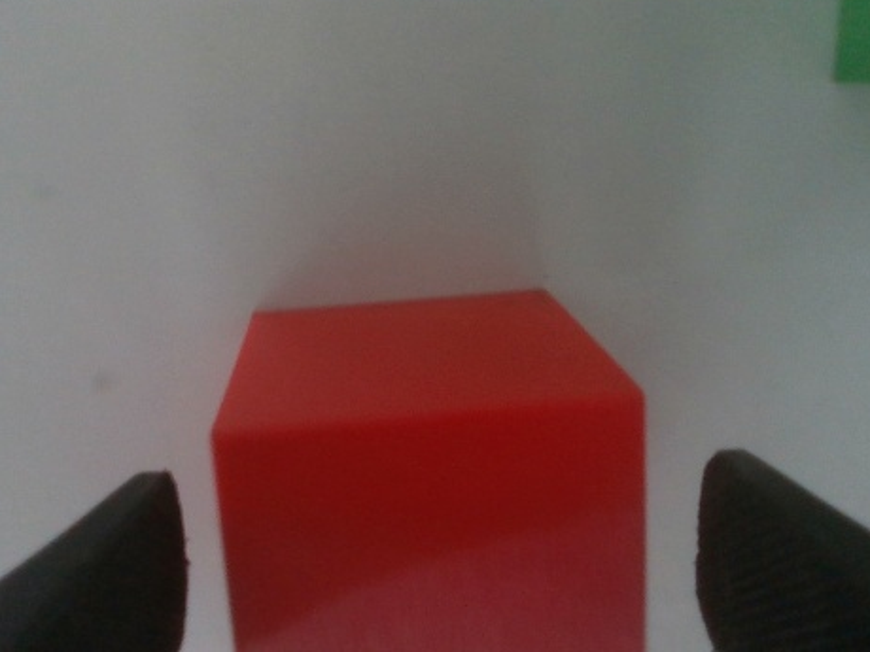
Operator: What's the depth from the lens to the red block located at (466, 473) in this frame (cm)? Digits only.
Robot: 10.3
